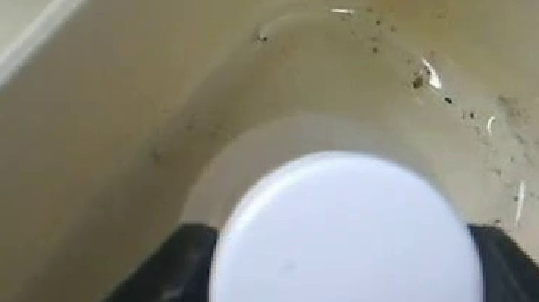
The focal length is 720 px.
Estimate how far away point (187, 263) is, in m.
0.095
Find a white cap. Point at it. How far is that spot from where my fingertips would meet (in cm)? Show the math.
Where the fingertips would meet: pixel (342, 275), depth ~ 12.0 cm
White cap: pixel (345, 298), depth ~ 9.0 cm
Forward = object depth - fingertip depth = 9.0 - 12.0 = -3.0 cm
Right of the fingertips ~ 0.1 cm
Down from the fingertips ~ -0.5 cm
Straight-line distance = sqrt(forward**2 + right**2 + down**2) = sqrt((-3.0)**2 + 0.1**2 + (-0.5)**2) = 3.0 cm
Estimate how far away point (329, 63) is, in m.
0.288
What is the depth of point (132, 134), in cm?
25.0
